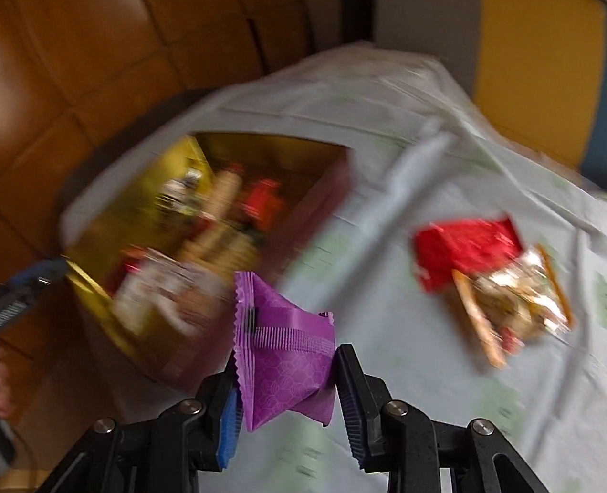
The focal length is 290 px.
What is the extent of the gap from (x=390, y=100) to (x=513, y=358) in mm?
433

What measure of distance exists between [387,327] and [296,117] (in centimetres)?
37.8

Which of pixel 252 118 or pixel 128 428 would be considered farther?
pixel 252 118

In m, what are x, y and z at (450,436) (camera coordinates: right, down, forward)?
(0.044, 0.054, 0.065)

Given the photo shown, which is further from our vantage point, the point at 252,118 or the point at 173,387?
the point at 252,118

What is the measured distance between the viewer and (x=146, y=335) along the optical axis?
24.5cm

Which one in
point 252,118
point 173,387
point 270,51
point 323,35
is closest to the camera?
point 173,387

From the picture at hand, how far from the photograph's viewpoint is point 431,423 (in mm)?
65

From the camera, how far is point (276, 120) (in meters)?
0.467

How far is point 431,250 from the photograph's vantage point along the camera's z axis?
233mm

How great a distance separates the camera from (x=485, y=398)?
16.1 cm

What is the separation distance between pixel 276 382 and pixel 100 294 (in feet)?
0.945

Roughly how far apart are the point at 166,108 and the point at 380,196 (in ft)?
2.473

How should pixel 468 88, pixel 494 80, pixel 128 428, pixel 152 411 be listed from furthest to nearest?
pixel 468 88, pixel 494 80, pixel 152 411, pixel 128 428

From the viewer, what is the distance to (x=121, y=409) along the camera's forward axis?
209 millimetres

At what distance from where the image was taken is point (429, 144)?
33.7 centimetres

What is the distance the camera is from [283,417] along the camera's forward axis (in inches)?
7.06

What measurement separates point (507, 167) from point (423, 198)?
14.7 centimetres

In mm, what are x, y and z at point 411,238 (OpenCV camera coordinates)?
(98, -8, 254)

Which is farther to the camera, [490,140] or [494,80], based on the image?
[494,80]

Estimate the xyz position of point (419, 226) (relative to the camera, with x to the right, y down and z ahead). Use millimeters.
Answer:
(108, -20, 260)

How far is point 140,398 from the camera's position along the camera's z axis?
208 millimetres

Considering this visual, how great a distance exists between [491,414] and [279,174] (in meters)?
0.335
